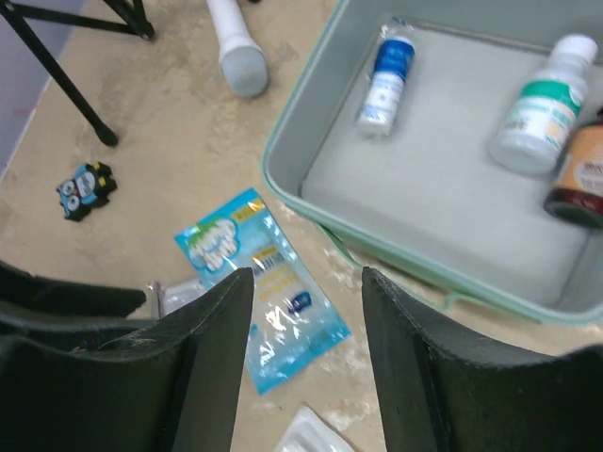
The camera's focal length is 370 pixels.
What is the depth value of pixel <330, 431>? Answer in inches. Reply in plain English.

The distance between the lens and pixel <330, 431> is 12.1 in.

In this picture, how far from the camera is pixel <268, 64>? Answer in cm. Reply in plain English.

The distance between the lens and pixel <268, 64> is 40.6 cm.

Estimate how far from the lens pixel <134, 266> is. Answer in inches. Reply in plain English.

The depth of pixel <134, 266> is 16.1 in.

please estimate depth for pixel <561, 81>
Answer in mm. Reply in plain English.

From where the picture was taken, pixel <561, 81> is about 260 mm away.

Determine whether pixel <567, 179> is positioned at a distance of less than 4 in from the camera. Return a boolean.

False

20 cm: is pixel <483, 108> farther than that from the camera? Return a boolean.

True

